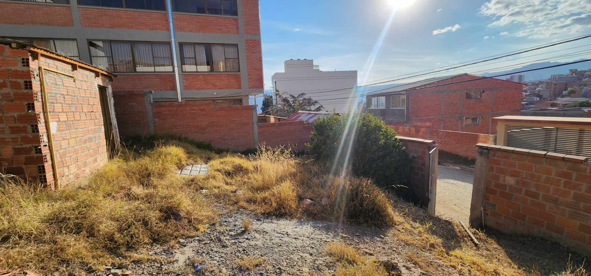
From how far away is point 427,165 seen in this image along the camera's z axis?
634 cm

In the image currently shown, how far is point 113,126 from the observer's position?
23.3 feet

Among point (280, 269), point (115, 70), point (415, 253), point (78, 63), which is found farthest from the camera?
point (115, 70)

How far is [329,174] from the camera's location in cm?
667

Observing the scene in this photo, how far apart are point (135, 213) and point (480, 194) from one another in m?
6.53

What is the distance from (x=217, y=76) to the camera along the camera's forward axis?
39.5 ft

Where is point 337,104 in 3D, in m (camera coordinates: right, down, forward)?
(9.59, -7.75, 56.44)

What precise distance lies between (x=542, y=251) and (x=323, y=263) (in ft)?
13.0

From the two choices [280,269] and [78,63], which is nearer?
[280,269]

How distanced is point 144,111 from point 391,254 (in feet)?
31.3

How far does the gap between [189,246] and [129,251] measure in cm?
68

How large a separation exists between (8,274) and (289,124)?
10.2 metres

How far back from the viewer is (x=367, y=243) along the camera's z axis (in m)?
3.68

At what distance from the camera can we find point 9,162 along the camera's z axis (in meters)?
3.82

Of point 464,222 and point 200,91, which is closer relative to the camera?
point 464,222

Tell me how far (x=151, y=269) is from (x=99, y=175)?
3.46 meters

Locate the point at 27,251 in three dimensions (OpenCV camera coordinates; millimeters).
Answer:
(-2802, 1186, 2568)

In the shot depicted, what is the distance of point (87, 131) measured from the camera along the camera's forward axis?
17.4 feet

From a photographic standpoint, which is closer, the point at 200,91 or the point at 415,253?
the point at 415,253

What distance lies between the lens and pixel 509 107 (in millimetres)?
25016

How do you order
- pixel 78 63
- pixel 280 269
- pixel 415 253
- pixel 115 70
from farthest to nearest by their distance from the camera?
pixel 115 70
pixel 78 63
pixel 415 253
pixel 280 269

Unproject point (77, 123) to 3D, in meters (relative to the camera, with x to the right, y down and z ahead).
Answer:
(-4.38, -0.29, 4.93)

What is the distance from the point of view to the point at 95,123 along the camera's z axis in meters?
5.75
